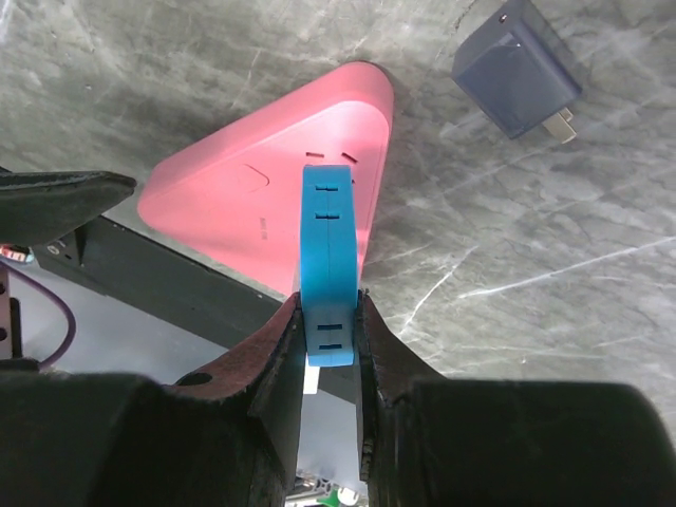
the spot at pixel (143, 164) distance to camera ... 255 mm
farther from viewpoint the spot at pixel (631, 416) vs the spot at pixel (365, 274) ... the spot at pixel (365, 274)
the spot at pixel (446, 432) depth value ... 31 mm
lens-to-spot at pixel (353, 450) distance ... 31 mm
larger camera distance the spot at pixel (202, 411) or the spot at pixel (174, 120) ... the spot at pixel (174, 120)
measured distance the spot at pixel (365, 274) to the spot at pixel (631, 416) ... 242 mm
